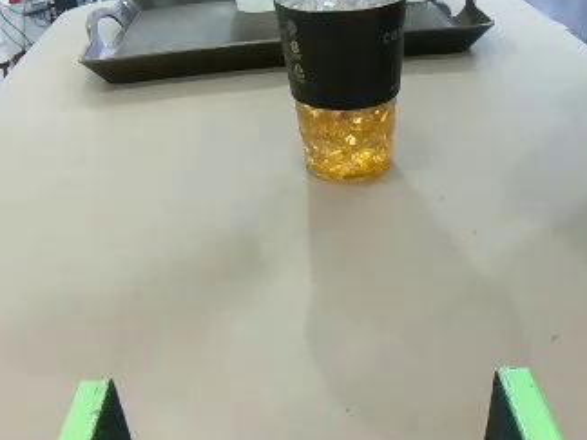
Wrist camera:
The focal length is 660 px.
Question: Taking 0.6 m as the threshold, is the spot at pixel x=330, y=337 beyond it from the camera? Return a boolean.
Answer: False

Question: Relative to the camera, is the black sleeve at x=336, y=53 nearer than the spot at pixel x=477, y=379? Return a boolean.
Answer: False

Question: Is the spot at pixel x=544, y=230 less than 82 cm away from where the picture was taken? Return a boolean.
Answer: True

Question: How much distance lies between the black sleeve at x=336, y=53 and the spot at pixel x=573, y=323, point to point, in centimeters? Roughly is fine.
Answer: 19 cm.

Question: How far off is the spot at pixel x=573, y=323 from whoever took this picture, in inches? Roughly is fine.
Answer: 11 in.

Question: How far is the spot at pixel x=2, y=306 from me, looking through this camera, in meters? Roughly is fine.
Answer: 0.32 m.

